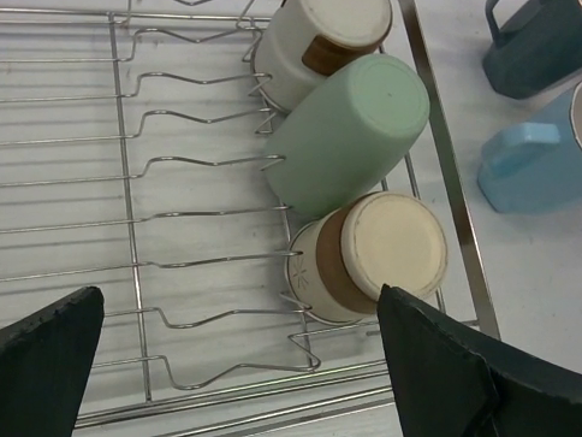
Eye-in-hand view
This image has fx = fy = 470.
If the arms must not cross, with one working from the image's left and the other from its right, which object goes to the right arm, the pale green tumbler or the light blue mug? the light blue mug
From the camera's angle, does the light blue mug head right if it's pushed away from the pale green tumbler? yes
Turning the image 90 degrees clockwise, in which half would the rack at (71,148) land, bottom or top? top
